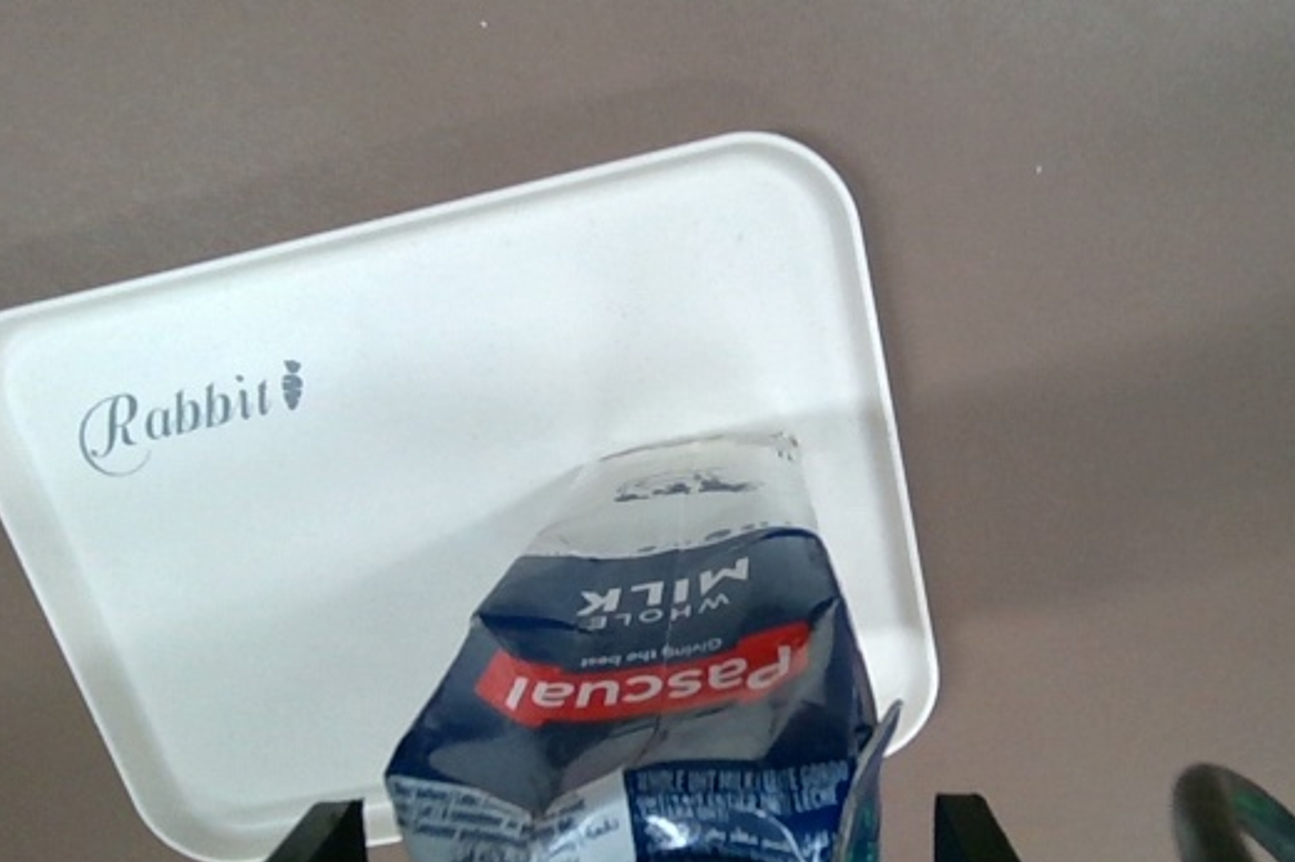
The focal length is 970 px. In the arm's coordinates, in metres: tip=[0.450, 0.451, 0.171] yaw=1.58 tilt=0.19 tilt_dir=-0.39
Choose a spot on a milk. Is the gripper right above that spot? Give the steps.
Milk: pixel (645, 781)
Spot straight below the gripper: (651, 813)
Error right in the picture: about 0.003 m
Error up in the picture: about 0.029 m
Picture right, in the arm's axes = (cos(yaw), sin(yaw)) = (cos(1.58), sin(1.58)) = (-0.009, 1.000)
Picture up, in the arm's axes = (-sin(yaw), cos(yaw)) = (-1.000, -0.009)
Move = error right * picture right + error up * picture up = 0.003 * (-0.009, 1.000) + 0.029 * (-1.000, -0.009) = (-0.029, 0.003) m
Target = tip + move = (0.450, 0.451) + (-0.029, 0.003) = (0.421, 0.454) m
Distance to move = sqrt((-0.029)^2 + 0.003^2) = 0.029 m
Lined up (within 0.02 m)? 0.029 >= 0.02, so no
